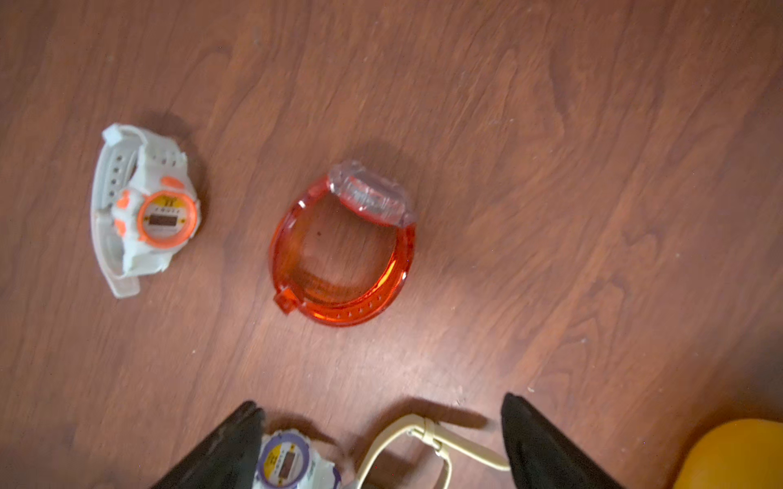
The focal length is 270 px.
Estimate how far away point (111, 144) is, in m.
0.12
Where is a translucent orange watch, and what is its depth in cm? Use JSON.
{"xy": [373, 197], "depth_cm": 11.7}
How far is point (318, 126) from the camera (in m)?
0.14
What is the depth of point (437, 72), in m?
0.14
